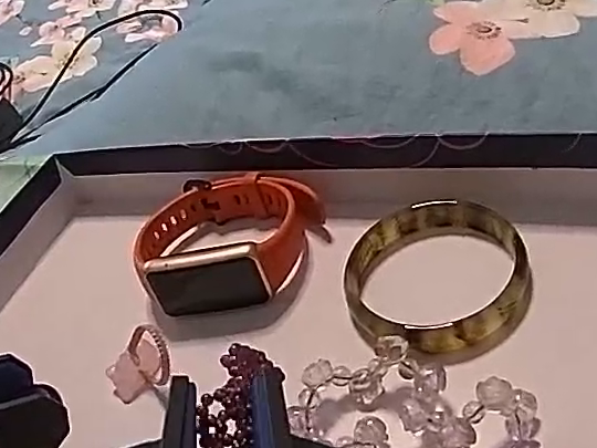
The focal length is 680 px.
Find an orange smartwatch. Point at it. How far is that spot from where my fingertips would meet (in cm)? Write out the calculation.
Where the fingertips would meet: pixel (224, 418), depth ~ 12.9 cm
Orange smartwatch: pixel (223, 275), depth ~ 23.5 cm
Forward = object depth - fingertip depth = 23.5 - 12.9 = 10.6 cm
Right of the fingertips ~ 0.1 cm
Down from the fingertips ~ -2.1 cm
Distance = sqrt(forward**2 + right**2 + down**2) = sqrt(10.6**2 + 0.1**2 + (-2.1)**2) = 10.8 cm
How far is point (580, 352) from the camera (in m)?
0.178
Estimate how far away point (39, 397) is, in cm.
17.4
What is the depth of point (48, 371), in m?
0.258
